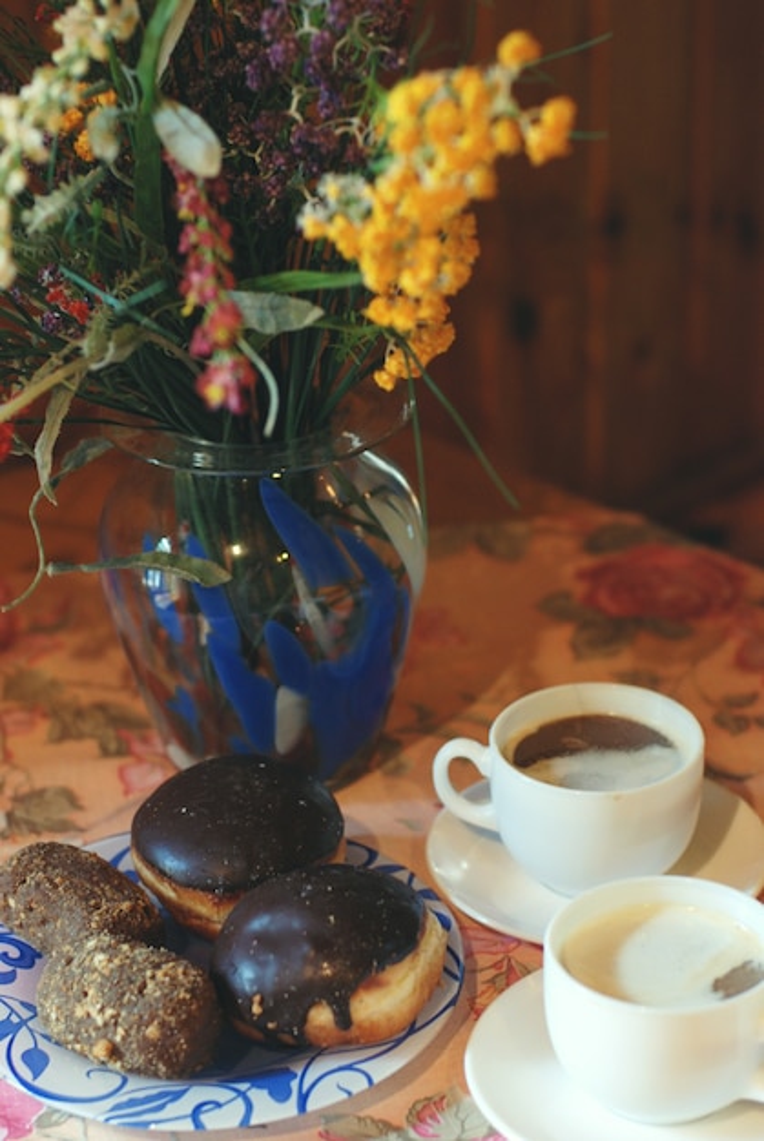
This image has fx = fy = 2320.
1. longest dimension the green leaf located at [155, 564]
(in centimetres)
Roughly 7.8 cm.
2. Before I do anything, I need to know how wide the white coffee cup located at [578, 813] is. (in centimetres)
Roughly 8.5 cm.
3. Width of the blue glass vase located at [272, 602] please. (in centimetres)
Roughly 15.9 cm.
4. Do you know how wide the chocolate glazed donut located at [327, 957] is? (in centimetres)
Roughly 9.0 cm.
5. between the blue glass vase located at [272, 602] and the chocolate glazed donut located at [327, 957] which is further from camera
The blue glass vase.
